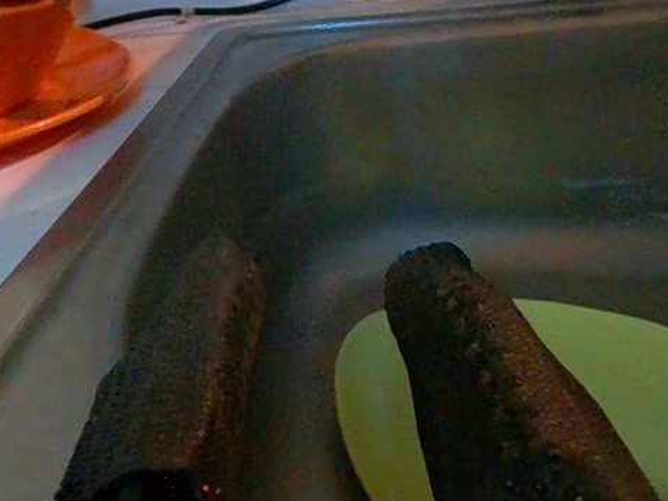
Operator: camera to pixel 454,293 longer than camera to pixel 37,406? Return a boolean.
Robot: False
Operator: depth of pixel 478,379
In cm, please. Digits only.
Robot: 7.1
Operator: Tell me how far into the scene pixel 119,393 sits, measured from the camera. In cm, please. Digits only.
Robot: 6.3
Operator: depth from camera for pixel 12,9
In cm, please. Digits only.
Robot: 22.7
